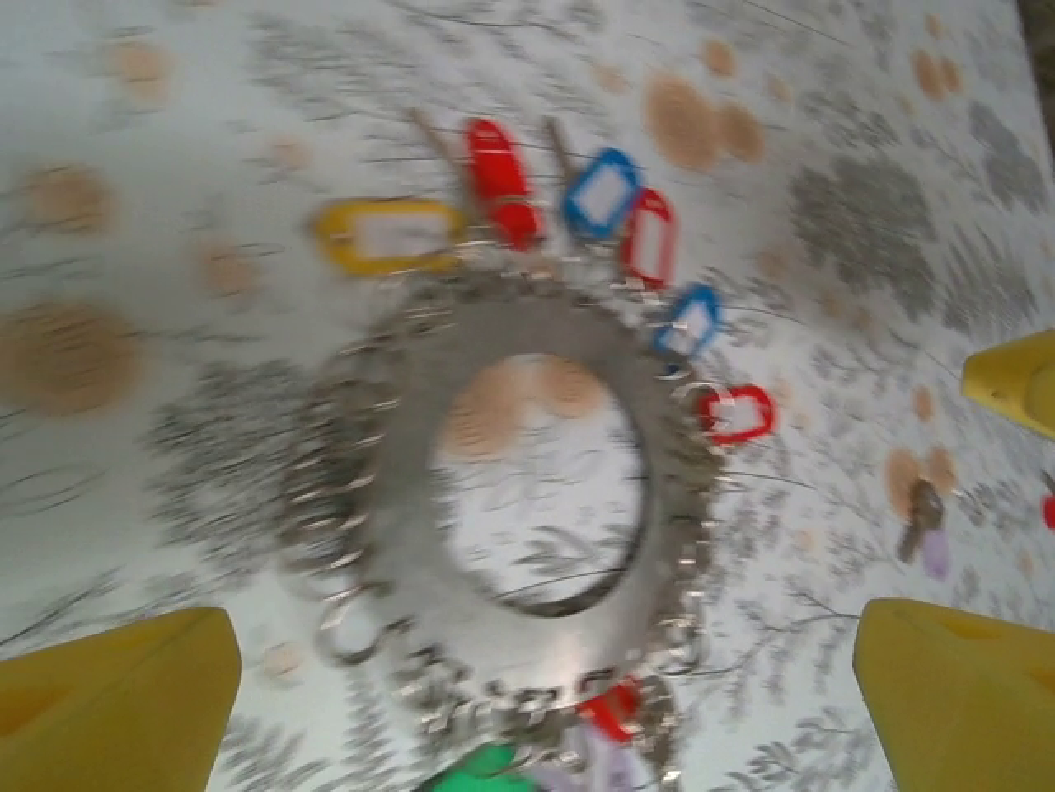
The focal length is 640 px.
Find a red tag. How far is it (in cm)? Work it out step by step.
Position in the image: (503, 193)
Endpoints: (477, 119), (524, 249)
Size in pixels = sqrt((524 - 477)**2 + (249 - 119)**2) = 138 px
Actual size ~ 4.9 cm
Depth = focal length * actual size / size in pixels = 640 * 4.9 / 138 = 22.7 cm
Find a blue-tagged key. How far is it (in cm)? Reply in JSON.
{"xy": [599, 198], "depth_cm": 25.3}
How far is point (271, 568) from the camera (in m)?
0.167
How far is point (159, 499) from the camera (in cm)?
15.6
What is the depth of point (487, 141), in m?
0.226
